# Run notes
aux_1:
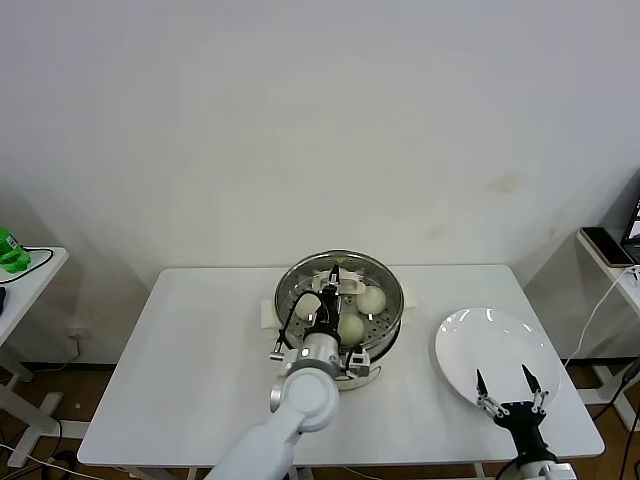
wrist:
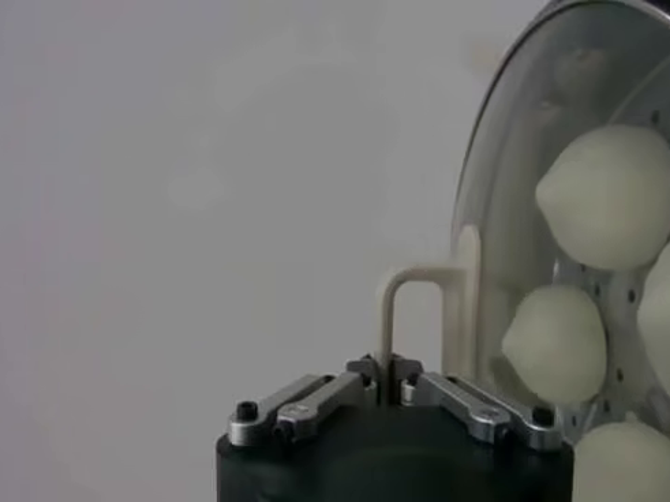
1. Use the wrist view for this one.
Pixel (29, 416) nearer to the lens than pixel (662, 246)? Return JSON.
{"value": false}
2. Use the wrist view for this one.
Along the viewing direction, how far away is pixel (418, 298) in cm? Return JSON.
{"value_cm": 48.8}
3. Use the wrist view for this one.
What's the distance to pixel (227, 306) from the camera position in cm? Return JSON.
{"value_cm": 48.5}
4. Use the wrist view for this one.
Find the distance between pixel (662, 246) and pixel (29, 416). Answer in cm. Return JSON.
{"value_cm": 57.1}
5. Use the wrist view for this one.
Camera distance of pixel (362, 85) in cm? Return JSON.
{"value_cm": 49.5}
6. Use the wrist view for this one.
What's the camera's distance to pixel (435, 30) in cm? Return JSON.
{"value_cm": 49.7}
